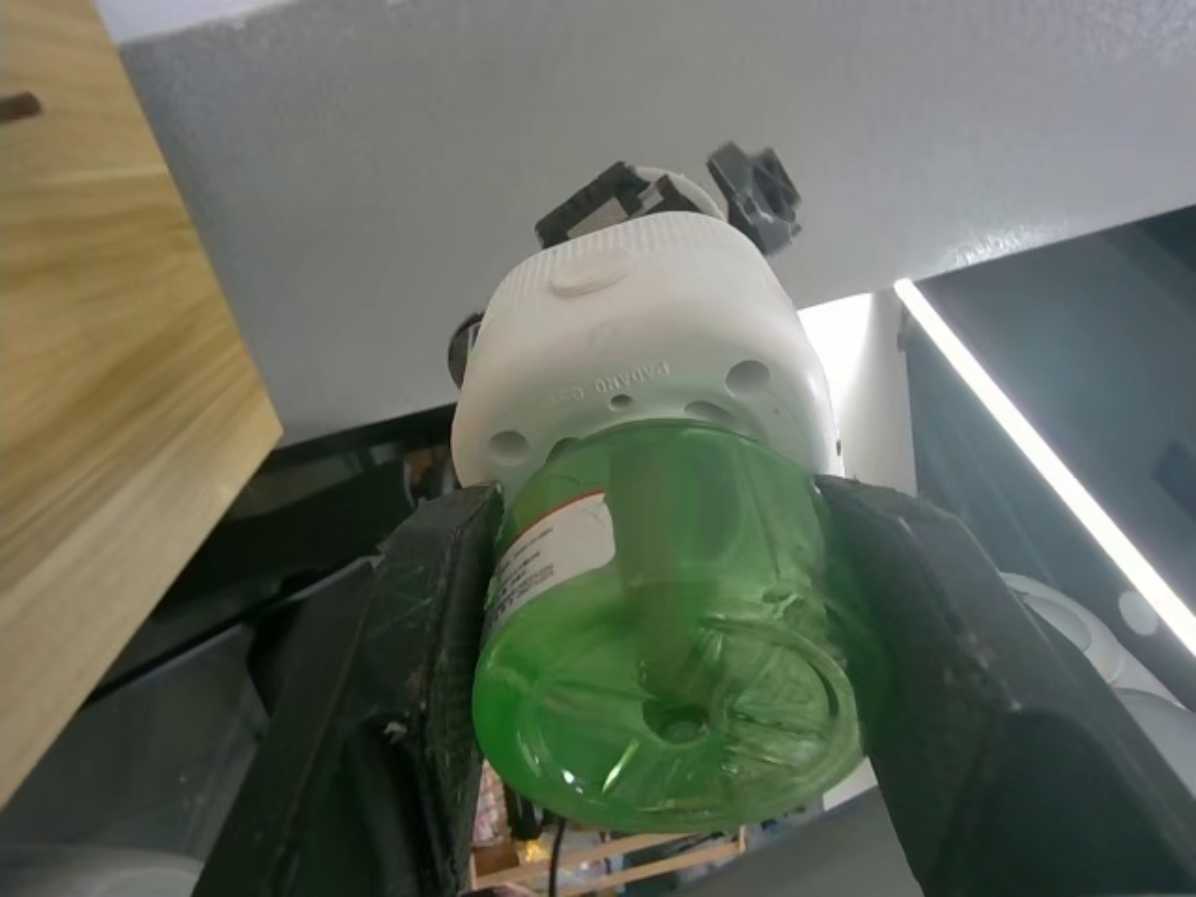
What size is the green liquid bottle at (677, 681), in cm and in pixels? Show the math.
Actual size ≈ 4.6 cm
Edges: (655, 830), (716, 429)
Apparent size = √((716 − 655)² + (830 − 429)²) = 406 px
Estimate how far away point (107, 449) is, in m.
0.367
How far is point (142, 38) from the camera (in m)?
0.585
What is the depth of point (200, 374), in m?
0.469
